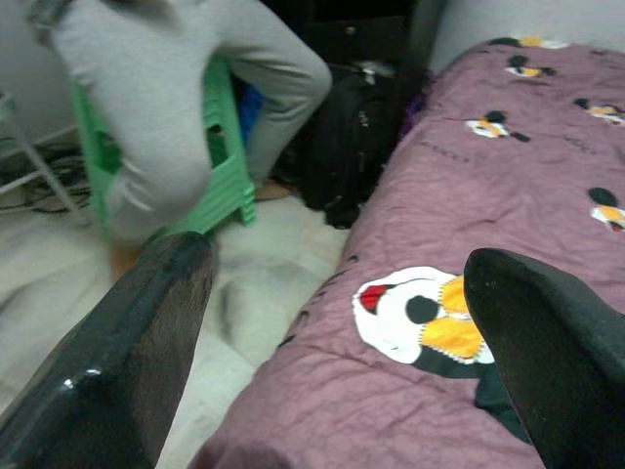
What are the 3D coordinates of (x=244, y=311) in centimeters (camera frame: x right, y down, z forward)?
(-16.9, 18.5, 96.5)

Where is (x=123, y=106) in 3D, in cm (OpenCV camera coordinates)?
(-31.3, -20.9, 65.0)

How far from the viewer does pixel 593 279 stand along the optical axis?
0.519 meters

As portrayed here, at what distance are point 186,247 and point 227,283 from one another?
37.73 inches

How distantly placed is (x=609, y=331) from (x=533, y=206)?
666 mm

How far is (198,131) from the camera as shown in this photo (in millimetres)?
696

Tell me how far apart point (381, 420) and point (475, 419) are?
0.268 ft

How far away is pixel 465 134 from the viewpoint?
83.7 centimetres

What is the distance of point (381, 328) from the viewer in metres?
0.429

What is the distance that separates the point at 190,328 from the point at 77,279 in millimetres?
1092

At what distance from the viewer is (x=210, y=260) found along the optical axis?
10.1 cm

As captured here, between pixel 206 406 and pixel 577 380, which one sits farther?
pixel 206 406

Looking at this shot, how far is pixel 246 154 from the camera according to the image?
3.538ft

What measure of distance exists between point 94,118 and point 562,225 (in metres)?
0.954

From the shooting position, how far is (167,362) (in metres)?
0.074

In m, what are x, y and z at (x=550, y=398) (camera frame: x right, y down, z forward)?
(0.041, 0.028, 0.069)

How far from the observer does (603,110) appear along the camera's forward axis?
963 mm

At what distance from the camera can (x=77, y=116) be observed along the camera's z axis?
0.886 meters

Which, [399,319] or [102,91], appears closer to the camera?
[399,319]

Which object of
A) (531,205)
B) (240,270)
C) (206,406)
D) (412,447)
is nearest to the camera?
(412,447)

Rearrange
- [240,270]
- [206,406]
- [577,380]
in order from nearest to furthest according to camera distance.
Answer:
1. [577,380]
2. [206,406]
3. [240,270]

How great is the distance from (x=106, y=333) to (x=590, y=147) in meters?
0.995

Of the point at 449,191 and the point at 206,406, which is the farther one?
the point at 206,406
